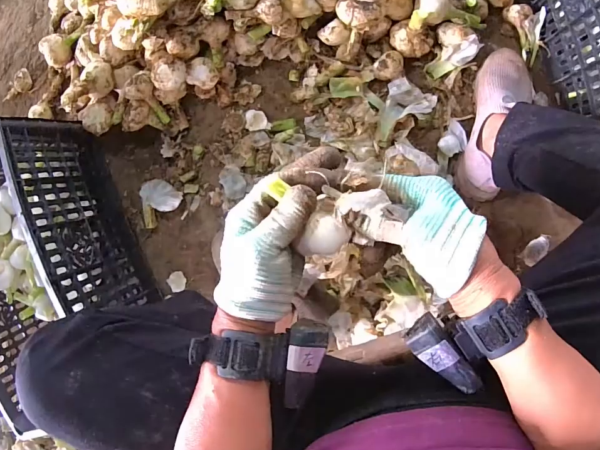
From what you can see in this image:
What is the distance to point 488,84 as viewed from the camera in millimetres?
482

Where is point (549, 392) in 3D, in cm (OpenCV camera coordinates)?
(17.1, 10.8, 20.5)

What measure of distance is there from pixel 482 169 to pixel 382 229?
0.294 meters

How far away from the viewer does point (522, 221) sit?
0.545 meters

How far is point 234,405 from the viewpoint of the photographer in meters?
0.262

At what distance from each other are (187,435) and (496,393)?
0.812 feet

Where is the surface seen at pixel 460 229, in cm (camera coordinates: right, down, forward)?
(10.6, 0.1, 24.0)

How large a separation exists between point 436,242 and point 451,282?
3.2cm

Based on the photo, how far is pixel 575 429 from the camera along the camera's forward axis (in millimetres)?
189

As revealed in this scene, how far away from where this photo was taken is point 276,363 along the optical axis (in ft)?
0.949

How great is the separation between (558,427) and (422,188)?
0.650 ft

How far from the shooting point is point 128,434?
0.892 ft

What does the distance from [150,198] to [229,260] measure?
40.0 cm

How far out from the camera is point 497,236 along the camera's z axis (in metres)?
0.556

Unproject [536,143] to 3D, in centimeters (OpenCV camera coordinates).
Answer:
(26.8, -10.6, 38.1)

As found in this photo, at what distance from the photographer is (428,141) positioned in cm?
55.2

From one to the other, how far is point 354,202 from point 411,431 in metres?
0.170

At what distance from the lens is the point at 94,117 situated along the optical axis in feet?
1.789
